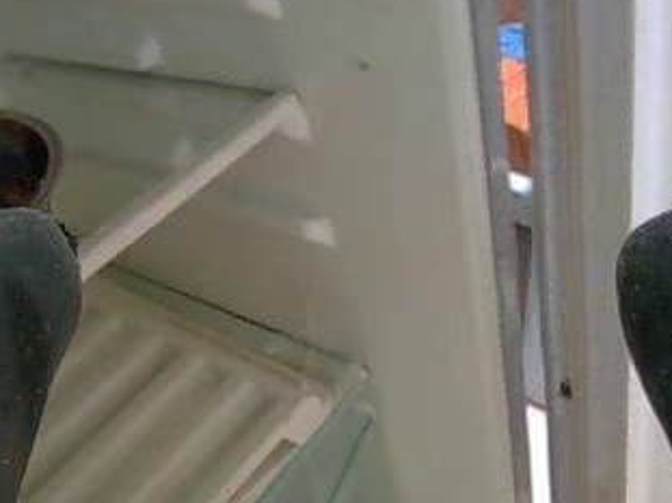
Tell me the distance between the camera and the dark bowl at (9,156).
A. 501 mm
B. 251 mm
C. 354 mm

C. 354 mm

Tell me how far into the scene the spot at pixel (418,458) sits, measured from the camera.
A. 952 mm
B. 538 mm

B. 538 mm

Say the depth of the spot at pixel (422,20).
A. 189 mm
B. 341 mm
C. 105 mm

B. 341 mm

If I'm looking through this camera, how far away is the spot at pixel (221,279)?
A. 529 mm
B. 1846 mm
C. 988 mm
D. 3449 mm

A. 529 mm

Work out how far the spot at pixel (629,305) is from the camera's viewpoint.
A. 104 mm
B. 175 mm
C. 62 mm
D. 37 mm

A. 104 mm

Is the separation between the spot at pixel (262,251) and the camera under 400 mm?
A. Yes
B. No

B. No

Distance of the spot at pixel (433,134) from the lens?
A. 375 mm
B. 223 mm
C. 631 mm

A. 375 mm

